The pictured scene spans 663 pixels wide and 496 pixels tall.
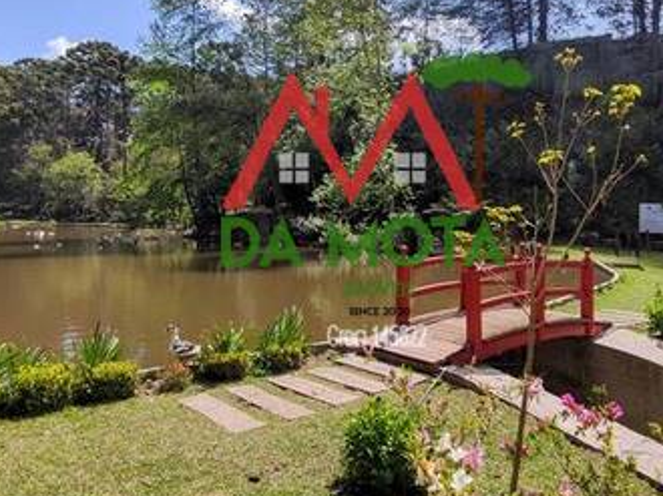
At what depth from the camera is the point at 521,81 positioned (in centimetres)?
2228

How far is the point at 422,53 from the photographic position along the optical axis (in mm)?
23560

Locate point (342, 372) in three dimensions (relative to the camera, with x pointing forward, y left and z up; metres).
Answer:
(6.14, -0.13, -1.22)

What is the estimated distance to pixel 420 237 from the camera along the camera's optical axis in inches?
520

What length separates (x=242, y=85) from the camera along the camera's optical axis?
793 inches

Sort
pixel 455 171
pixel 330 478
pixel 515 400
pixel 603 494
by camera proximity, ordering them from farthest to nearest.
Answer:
pixel 455 171 → pixel 515 400 → pixel 330 478 → pixel 603 494

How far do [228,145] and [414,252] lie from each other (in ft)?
26.5

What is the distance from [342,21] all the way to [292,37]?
6.56 feet

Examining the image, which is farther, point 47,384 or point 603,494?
point 47,384

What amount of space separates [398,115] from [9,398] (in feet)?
38.0

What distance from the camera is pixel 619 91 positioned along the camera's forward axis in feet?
9.85

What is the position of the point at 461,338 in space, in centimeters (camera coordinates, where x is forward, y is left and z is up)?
(648, -141, -95)

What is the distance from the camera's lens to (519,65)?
74.7ft

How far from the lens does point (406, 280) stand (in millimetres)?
6809

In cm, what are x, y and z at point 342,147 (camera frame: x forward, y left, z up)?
(1809, -38, 308)

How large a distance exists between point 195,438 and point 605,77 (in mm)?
21863

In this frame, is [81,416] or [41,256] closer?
[81,416]

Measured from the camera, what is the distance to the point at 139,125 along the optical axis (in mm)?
20770

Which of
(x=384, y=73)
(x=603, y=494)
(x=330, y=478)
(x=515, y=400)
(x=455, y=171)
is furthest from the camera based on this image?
(x=384, y=73)

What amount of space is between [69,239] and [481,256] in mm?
19807

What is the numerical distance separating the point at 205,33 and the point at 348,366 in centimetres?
1724

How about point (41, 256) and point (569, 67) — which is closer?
point (569, 67)

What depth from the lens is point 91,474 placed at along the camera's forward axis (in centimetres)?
403
